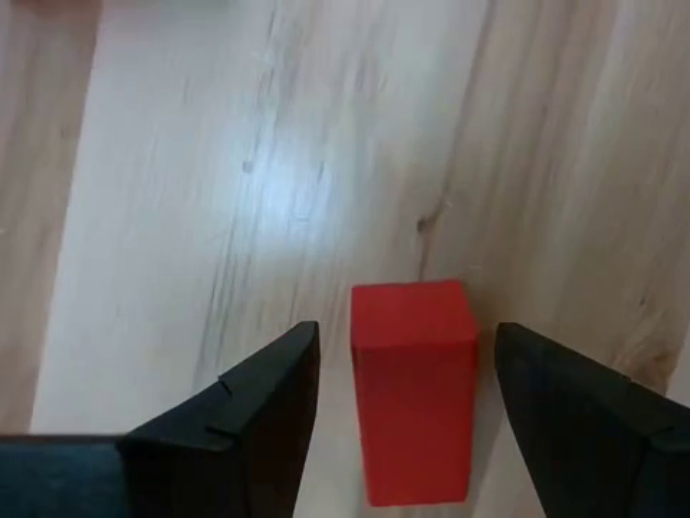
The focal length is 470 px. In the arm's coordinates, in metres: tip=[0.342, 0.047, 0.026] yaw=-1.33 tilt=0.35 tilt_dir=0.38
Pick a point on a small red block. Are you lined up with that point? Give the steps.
Small red block: at (410, 377)
Going straight down, the gripper lands at: (413, 344)
Offset right in the picture ~ -0.001 m
Offset up in the picture ~ -0.008 m
Picture right, in the arm's axes = (cos(yaw), sin(yaw)) = (cos(-1.33), sin(-1.33)) = (0.238, -0.971)
Picture up, in the arm's axes = (-sin(yaw), cos(yaw)) = (0.971, 0.238)
Move = offset right * picture right + offset up * picture up = -0.001 * (0.238, -0.971) + (-0.008) * (0.971, 0.238) = (-0.008, -0.001) m
New position = tip + move = (0.342, 0.047) + (-0.008, -0.001) = (0.334, 0.046) m
Length of the move = sqrt((-0.008)**2 + (-0.001)**2) = 0.008 m
Lined up (within 0.02 m)? 0.008 < 0.02, so yes
